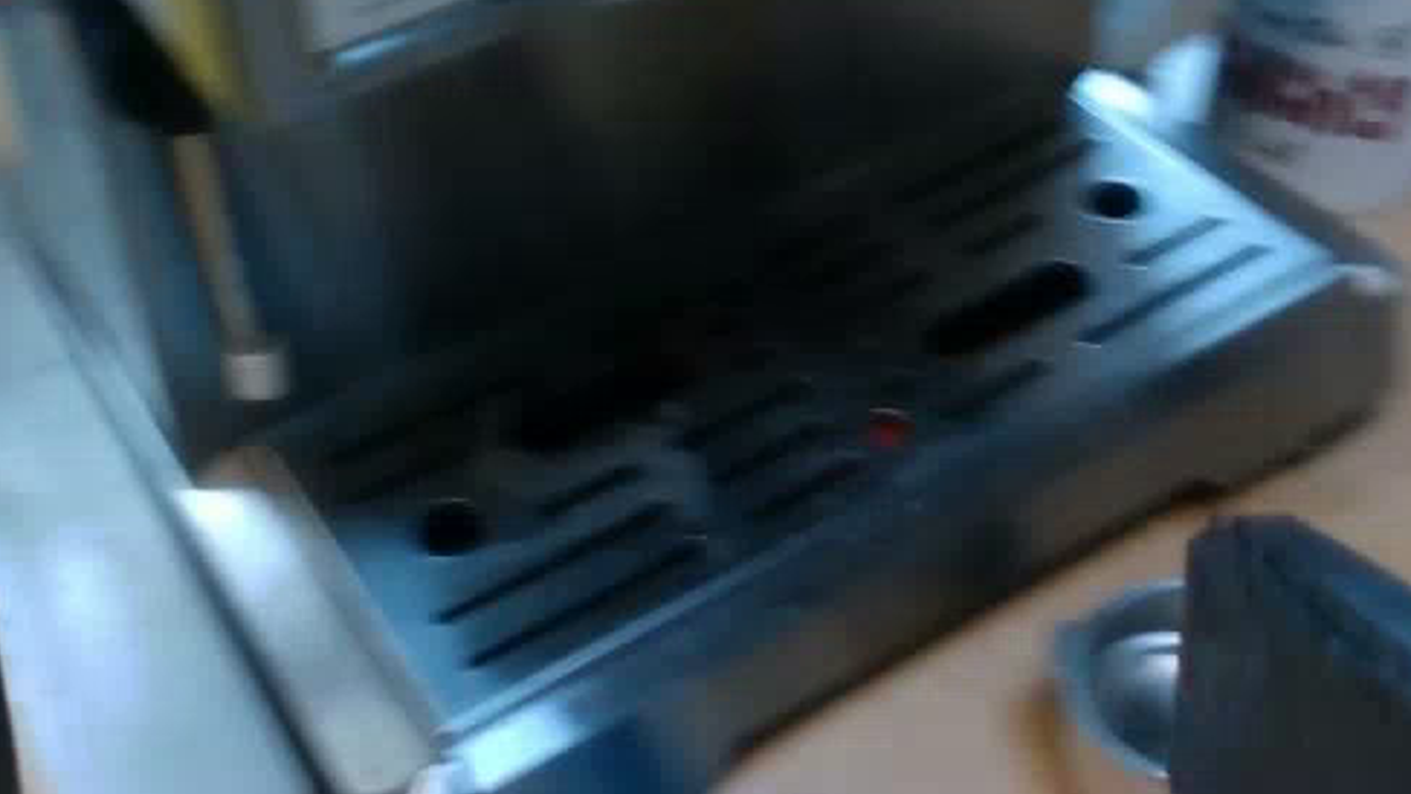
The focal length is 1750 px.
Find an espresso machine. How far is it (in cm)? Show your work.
Pixel: (583, 181)
Opposite edges: (27, 237), (1354, 237)
Size in pixels = 1354 - 27 = 1327 px
Physical size ~ 39.4 cm
Distance = focal length * physical size / size in pixels = 1750 * 39.4 / 1327 = 52.0 cm
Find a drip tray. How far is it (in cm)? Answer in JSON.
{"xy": [531, 592], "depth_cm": 42.1}
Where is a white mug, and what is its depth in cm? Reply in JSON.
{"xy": [1337, 50], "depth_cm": 55.0}
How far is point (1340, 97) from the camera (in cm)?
55.9
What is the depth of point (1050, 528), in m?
0.46
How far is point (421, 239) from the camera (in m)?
0.46
